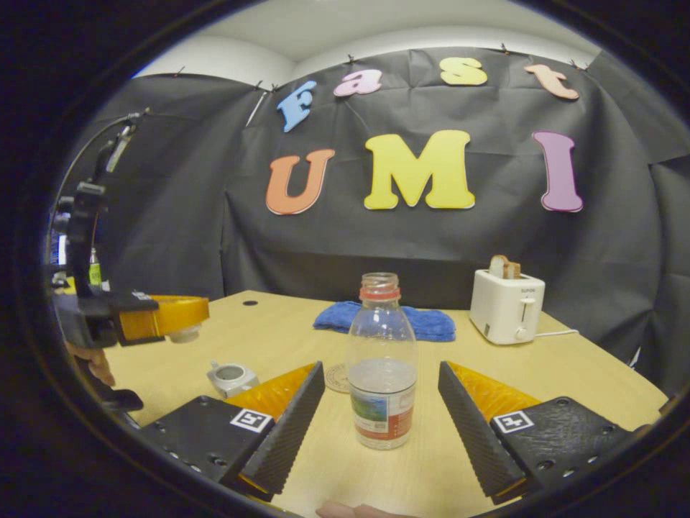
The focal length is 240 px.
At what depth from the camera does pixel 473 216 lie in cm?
58.1

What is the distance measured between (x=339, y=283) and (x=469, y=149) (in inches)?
26.74

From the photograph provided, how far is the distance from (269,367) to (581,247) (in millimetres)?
867

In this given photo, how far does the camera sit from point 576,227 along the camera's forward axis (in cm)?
40.3

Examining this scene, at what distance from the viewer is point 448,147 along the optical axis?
0.603m

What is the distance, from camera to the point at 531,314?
343 millimetres

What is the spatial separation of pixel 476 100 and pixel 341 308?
0.943 meters

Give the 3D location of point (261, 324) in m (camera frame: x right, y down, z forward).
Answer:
(-0.236, 0.199, 0.582)

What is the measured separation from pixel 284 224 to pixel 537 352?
967mm

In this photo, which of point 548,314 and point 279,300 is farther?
point 279,300

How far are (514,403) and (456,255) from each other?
0.612m

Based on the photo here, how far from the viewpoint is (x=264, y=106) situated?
3.665ft

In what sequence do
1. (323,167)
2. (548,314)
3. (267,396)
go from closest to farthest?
(267,396) < (548,314) < (323,167)

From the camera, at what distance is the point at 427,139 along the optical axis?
2.101 feet

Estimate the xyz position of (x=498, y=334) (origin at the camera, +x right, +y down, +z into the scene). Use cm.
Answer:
(31.7, 18.4, 38.3)

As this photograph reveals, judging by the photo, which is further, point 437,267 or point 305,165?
point 305,165

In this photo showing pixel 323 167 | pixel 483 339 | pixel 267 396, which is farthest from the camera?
pixel 323 167

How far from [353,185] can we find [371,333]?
721 millimetres

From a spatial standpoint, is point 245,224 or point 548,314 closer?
point 548,314

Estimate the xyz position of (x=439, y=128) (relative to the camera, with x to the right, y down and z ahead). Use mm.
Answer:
(296, -511, 619)

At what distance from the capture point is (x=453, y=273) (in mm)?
635

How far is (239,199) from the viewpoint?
1.085m

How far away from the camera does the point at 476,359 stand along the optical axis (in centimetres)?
34.7
